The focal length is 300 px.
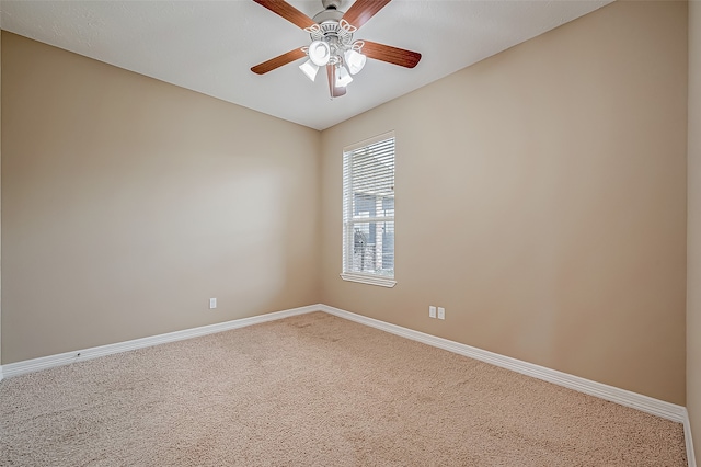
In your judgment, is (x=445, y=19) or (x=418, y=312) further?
(x=418, y=312)

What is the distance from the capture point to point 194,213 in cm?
339

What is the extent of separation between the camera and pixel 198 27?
232 cm

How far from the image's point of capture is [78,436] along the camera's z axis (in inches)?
66.3

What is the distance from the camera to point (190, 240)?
132 inches

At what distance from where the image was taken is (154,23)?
2.28m

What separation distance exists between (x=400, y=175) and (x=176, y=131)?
2504 millimetres

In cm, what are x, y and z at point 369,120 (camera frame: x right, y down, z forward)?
(24, -145, 386)

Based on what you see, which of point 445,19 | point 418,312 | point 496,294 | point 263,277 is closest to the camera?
point 445,19

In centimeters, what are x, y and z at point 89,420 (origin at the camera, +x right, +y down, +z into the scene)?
(-159, 114, 184)

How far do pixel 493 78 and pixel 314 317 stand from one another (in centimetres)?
342

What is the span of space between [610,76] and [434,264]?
6.55 ft

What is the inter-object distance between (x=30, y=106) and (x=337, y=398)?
340 cm

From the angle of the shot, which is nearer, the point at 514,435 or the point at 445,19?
the point at 514,435

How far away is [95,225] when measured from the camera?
2795 millimetres

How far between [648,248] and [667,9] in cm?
149

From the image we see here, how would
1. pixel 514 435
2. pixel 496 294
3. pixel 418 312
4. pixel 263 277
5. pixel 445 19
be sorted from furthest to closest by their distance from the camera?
pixel 263 277 → pixel 418 312 → pixel 496 294 → pixel 445 19 → pixel 514 435

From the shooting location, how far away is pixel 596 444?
1.64 metres

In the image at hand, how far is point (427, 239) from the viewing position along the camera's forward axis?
3209 mm

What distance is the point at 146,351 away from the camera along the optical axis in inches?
115

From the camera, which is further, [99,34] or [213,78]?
[213,78]

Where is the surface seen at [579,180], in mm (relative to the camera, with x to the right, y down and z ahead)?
(1681, -389, 2211)

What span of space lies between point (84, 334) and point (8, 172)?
148 cm
